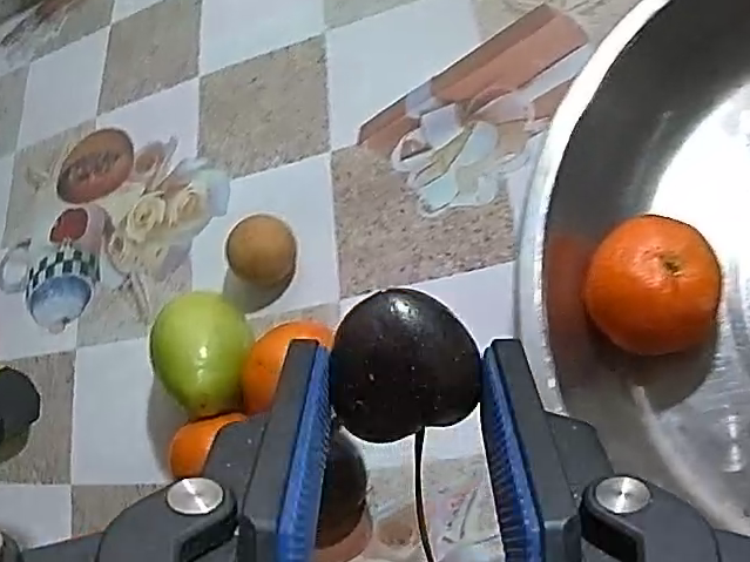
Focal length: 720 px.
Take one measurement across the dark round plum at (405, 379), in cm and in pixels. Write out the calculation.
True span ≈ 2.7 cm
Edge pixels: (380, 290), (420, 432)
Span in the image = √((420 - 380)² + (432 - 290)²) = 148 px
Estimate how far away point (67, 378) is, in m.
0.292
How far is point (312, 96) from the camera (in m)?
0.305
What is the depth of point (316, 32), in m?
0.320
